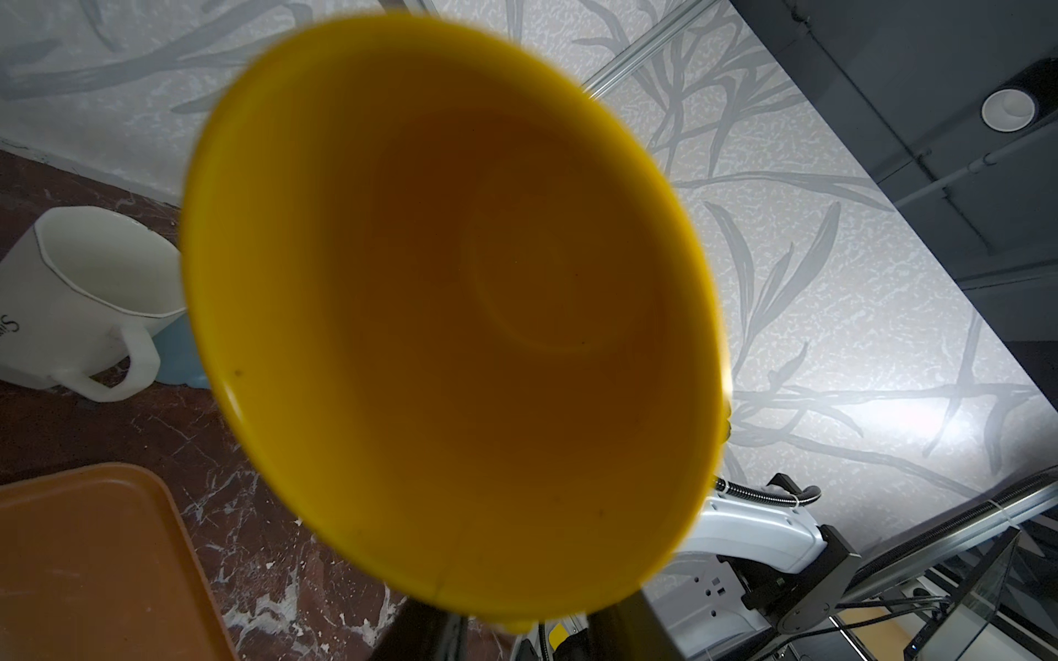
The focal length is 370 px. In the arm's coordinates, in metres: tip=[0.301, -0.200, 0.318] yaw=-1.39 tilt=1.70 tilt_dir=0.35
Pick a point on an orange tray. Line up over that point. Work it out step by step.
Orange tray: pixel (104, 590)
Where the gripper would land: below the image
Error right in the image ≈ -0.046 m
Error up in the image ≈ 0.120 m
Image right, in the arm's axes = (cos(yaw), sin(yaw)) = (cos(-1.39), sin(-1.39)) = (0.180, -0.984)
Image up, in the arm's axes = (-sin(yaw), cos(yaw)) = (0.984, 0.180)
Move = error right × image right + error up × image up = -0.046 × (0.180, -0.984) + 0.120 × (0.984, 0.180) = (0.110, 0.067) m
Goal = tip + move = (0.301, -0.200) + (0.110, 0.067) = (0.411, -0.133) m
Distance to move = √(0.110² + 0.067²) = 0.129 m
Lined up to begin with (within 0.02 m)? 0.129 ≥ 0.02, so no
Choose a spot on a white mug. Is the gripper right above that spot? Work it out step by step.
White mug: pixel (90, 271)
Where the gripper would land: below the image
Error right in the image ≈ -0.223 m
Error up in the image ≈ 0.200 m
Image right, in the arm's axes = (cos(yaw), sin(yaw)) = (cos(-1.39), sin(-1.39)) = (0.180, -0.984)
Image up, in the arm's axes = (-sin(yaw), cos(yaw)) = (0.984, 0.180)
Move = error right × image right + error up × image up = -0.223 × (0.180, -0.984) + 0.200 × (0.984, 0.180) = (0.157, 0.255) m
Goal = tip + move = (0.301, -0.200) + (0.157, 0.255) = (0.458, 0.055) m
Distance to move = √(0.157² + 0.255²) = 0.299 m
Lined up (within 0.02 m)? 0.299 ≥ 0.02, so no
